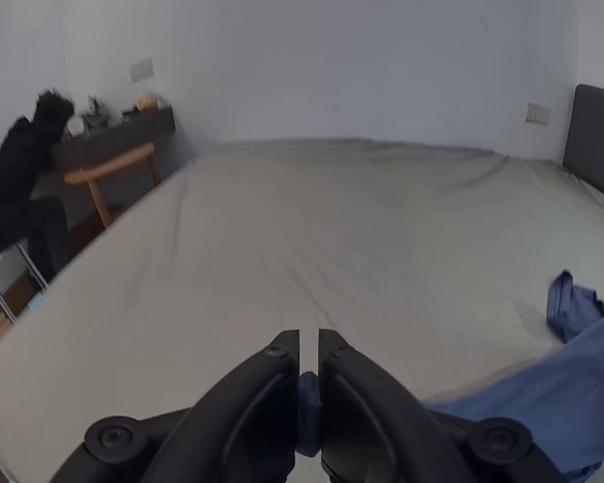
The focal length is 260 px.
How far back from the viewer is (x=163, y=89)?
1161mm

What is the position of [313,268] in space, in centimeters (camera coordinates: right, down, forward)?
(2.2, 5.2, 49.4)

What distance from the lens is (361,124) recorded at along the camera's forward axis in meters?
1.151

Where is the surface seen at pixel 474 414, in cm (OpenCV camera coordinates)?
(20.8, 21.9, 23.0)

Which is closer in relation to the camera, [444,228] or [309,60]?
[444,228]

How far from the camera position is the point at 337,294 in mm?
438

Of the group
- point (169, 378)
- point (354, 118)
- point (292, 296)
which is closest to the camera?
point (169, 378)

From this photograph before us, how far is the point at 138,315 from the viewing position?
40.3 cm

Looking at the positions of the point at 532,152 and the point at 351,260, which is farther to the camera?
the point at 532,152

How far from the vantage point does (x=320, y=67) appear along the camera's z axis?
3.336ft

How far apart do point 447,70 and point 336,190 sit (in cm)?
87.0

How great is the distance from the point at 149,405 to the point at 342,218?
0.549m

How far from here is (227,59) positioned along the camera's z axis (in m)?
1.036

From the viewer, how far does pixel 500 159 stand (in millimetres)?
984

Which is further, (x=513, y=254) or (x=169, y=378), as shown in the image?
(x=513, y=254)

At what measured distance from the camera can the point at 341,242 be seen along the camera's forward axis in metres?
0.554

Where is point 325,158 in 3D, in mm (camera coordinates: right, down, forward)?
(89, -322, 981)

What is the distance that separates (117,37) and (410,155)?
69.79 inches

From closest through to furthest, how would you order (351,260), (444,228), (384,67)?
(351,260) < (444,228) < (384,67)

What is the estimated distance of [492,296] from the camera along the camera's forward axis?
1.275 ft

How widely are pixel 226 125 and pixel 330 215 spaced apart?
0.939 meters

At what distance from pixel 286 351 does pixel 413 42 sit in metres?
1.310

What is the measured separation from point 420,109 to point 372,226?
33.30 inches
